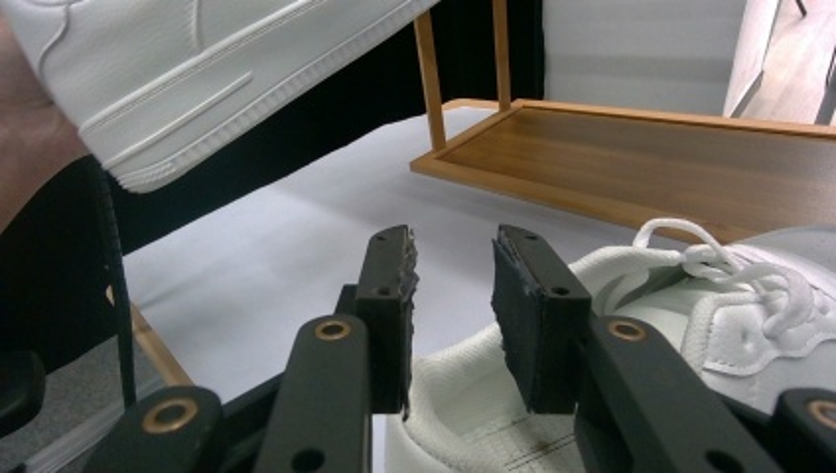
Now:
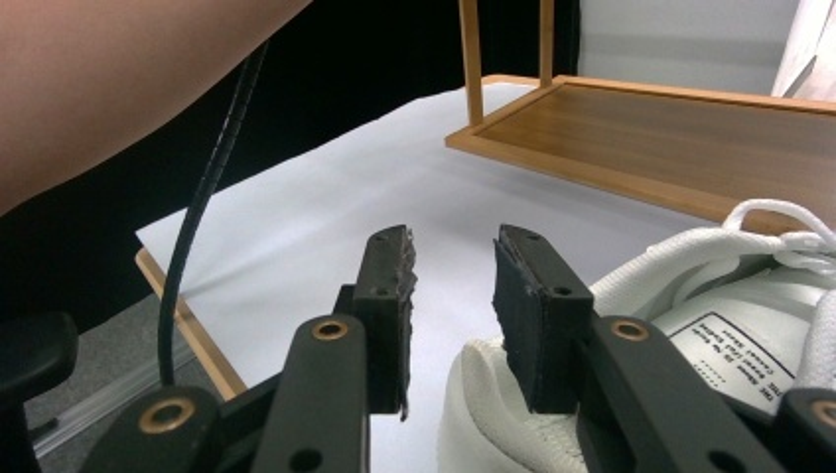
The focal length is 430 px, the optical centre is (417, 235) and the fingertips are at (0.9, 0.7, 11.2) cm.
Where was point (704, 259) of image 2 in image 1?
[617, 273]
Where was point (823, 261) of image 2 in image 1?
[718, 269]
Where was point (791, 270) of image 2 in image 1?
[698, 279]
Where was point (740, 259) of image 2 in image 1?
[649, 272]
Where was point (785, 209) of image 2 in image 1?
[683, 226]
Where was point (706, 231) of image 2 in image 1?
[611, 249]
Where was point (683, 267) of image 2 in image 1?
[601, 281]
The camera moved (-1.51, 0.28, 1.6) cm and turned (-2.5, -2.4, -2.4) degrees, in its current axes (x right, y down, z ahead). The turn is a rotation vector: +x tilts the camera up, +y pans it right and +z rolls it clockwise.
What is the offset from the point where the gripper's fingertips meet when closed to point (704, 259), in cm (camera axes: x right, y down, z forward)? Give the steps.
Same point in image 1: (617, 273)
Lens distortion: small
With the camera's turn undone = (617, 273) rotated by (2.5, 2.4, 2.4) degrees = (637, 264)
Shift in x = 637 − 704 = -67 px
Pixels from centre = 637 − 417 = 220 px
Depth = (focal length × move right − pixels from centre × move ahead) / shift = (430 × (-1.51) − 220 × 1.6) / (-67) = (-649.3 − 352) / (-67) = -1001.3 / (-67) = 14.9 cm
Right of the camera ≈ 10.1 cm
Down from the camera ≈ 0.8 cm
Offset = (right, down, depth) − fingertips = (10.1, 0.8, 14.9) − (0.9, 0.7, 11.2) = (9.2, 0.1, 3.7) cm
Would the fingertips close on that exact spot? no
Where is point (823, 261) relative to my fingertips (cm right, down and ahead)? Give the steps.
Same point in image 1: (718, 269)
Lens distortion: small
With the camera's turn undone = (718, 269) rotated by (2.5, 2.4, 2.4) degrees = (743, 264)
Shift in x = 743 − 823 = -80 px
Pixels from centre = 743 − 417 = 326 px
Depth = (focal length × move right − pixels from centre × move ahead) / shift = (430 × (-1.51) − 326 × 1.6) / (-80) = (-649.3 − 521.6) / (-80) = -1170.9 / (-80) = 14.6 cm
Right of the camera = (x − centre x) × depth / focal length = (823 − 417) × 14.6 / 430 = 13.8 cm
Down from the camera = (y − centre y) × depth / focal length = (261 − 235) × 14.6 / 430 = 0.9 cm
Offset = (right, down, depth) − fingertips = (13.8, 0.9, 14.6) − (0.9, 0.7, 11.2) = (12.9, 0.2, 3.4) cm
Would the fingertips close on that exact spot? no
